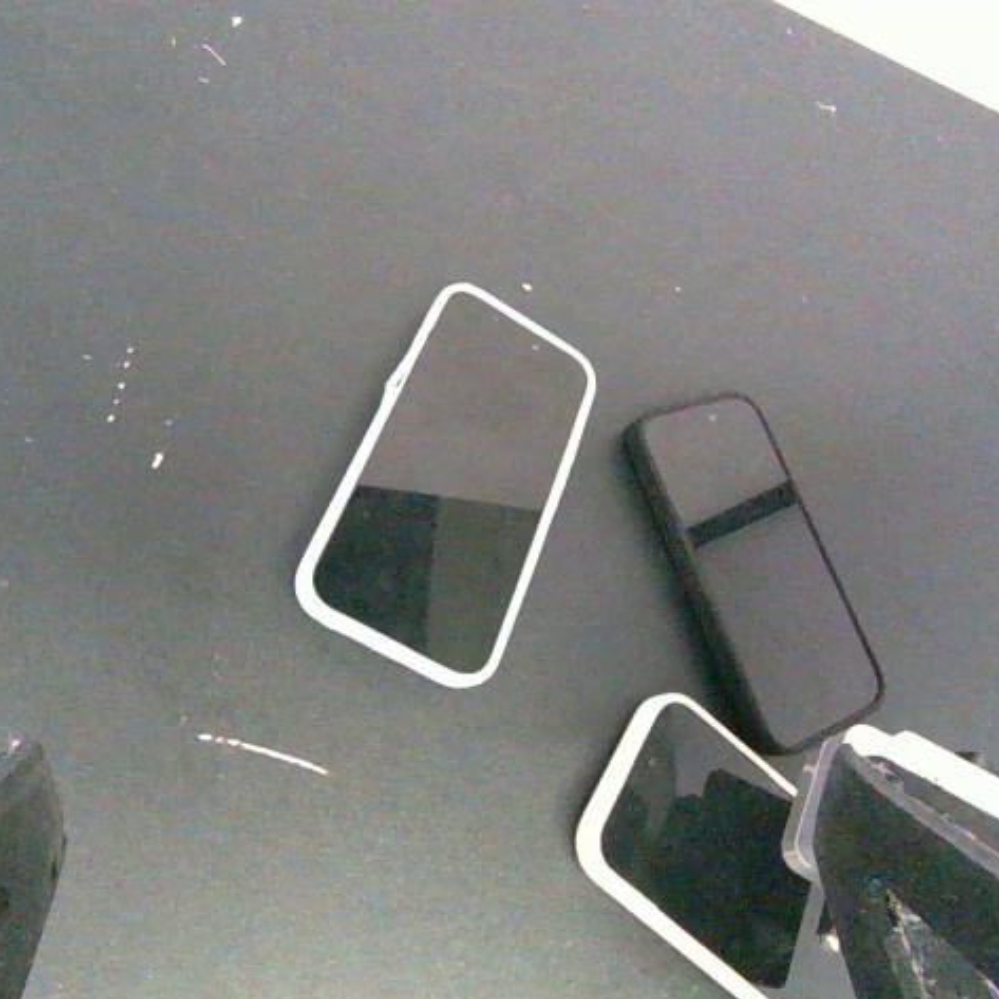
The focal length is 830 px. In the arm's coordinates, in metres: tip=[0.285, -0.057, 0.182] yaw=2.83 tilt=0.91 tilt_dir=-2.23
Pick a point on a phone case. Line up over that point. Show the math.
Phone case: at (389, 647)
Spot straight below the gripper: (205, 828)
Error right in the image: about 0.052 m
Error up in the image: about 0.057 m
Image right, in the arm's axes = (cos(yaw), sin(yaw)) = (cos(2.83), sin(2.83)) = (-0.952, 0.307)
Image up, in the arm's axes = (-sin(yaw), cos(yaw)) = (-0.307, -0.952)
Move = error right * image right + error up * image up = 0.052 * (-0.952, 0.307) + 0.057 * (-0.307, -0.952) = (-0.067, -0.038) m
Goal = tip + move = (0.285, -0.057) + (-0.067, -0.038) = (0.218, -0.095) m
Distance to move = sqrt((-0.067)^2 + (-0.038)^2) = 0.077 m
Lined up to begin with (within 0.02 m)? 0.077 >= 0.02, so no
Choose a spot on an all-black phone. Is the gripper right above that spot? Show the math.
All-black phone: at (752, 567)
Spot straight below the gripper: (205, 828)
Error right in the image: about 0.215 m
Error up in the image: about 0.107 m
Image right, in the arm's axes = (cos(yaw), sin(yaw)) = (cos(2.83), sin(2.83)) = (-0.952, 0.307)
Image up, in the arm's axes = (-sin(yaw), cos(yaw)) = (-0.307, -0.952)
Move = error right * image right + error up * image up = 0.215 * (-0.952, 0.307) + 0.107 * (-0.307, -0.952) = (-0.238, -0.036) m
Goal = tip + move = (0.285, -0.057) + (-0.238, -0.036) = (0.047, -0.093) m
Distance to move = sqrt((-0.238)^2 + (-0.036)^2) = 0.241 m
Lined up (within 0.02 m)? 0.241 >= 0.02, so no
